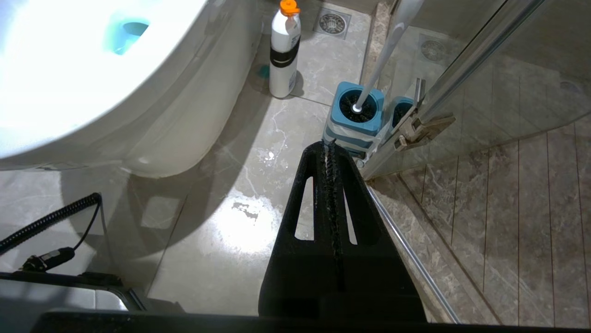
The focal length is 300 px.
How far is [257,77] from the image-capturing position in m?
0.815

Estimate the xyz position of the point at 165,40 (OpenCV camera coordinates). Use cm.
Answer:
(-15.1, -14.5, 34.0)

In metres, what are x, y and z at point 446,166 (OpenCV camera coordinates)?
(0.380, -0.001, 0.750)

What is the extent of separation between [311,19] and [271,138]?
42.0cm

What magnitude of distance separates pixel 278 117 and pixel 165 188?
0.330m

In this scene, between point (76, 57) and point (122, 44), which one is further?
point (122, 44)

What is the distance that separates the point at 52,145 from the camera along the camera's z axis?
28.5 centimetres

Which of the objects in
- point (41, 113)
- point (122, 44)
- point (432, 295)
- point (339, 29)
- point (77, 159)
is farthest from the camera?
point (339, 29)

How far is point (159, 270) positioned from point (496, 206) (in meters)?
0.811

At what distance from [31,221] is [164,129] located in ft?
1.430

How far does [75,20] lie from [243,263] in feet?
1.844

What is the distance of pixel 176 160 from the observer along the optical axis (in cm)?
64.9

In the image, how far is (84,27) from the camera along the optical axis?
51.2 centimetres

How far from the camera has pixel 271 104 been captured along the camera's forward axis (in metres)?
0.792

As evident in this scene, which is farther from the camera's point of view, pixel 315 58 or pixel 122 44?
pixel 315 58

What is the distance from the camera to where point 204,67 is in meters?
0.499

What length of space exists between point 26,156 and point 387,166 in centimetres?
54.8

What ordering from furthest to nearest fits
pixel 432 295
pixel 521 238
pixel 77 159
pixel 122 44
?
pixel 521 238 > pixel 432 295 > pixel 122 44 > pixel 77 159

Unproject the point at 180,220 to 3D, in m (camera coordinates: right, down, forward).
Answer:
(-0.272, 0.126, 0.696)

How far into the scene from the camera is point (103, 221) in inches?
26.80

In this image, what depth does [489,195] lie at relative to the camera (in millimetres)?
733

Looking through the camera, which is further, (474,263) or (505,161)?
(505,161)

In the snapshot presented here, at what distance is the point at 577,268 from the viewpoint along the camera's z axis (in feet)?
2.299
